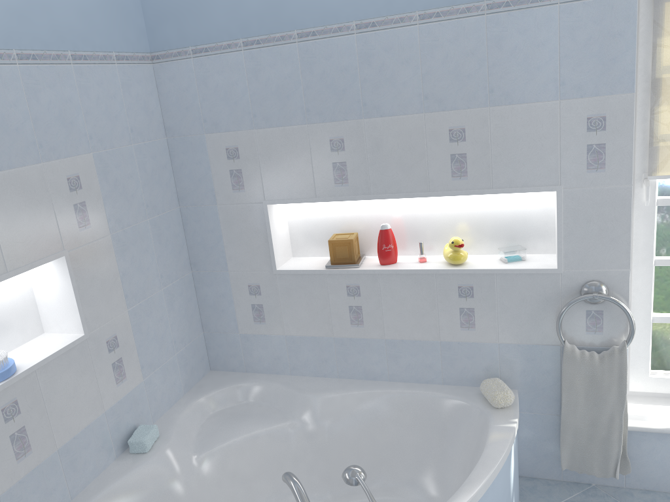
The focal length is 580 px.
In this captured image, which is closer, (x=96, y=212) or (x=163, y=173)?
(x=96, y=212)

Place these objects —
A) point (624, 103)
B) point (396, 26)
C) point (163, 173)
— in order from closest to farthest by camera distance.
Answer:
point (624, 103), point (396, 26), point (163, 173)

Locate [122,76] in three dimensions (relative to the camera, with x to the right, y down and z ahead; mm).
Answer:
(-899, -739, 2449)

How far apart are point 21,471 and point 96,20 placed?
170cm

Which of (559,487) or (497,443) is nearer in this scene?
(497,443)

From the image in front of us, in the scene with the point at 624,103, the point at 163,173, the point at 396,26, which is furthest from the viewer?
the point at 163,173

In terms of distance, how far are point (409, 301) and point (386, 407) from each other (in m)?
0.51

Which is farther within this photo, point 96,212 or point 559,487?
point 559,487

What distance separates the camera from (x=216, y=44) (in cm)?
252

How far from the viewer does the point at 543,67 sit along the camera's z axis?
2137mm

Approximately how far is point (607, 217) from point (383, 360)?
1149 mm

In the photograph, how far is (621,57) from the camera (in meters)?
2.05

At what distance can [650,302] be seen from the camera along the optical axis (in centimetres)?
244

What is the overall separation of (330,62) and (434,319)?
1186mm

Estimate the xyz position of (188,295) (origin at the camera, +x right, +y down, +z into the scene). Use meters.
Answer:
(-0.73, 0.22, 2.89)

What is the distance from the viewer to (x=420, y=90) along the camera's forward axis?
7.55 feet

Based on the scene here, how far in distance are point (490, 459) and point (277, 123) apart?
1.61 m

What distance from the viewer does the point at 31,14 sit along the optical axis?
2.02m

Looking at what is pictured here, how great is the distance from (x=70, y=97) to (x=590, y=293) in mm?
2143

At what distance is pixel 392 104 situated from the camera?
2352 mm

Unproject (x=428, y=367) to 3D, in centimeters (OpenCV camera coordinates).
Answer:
(43, 53, 265)

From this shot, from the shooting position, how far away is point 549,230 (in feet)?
8.16

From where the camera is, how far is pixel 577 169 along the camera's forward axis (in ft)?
7.22
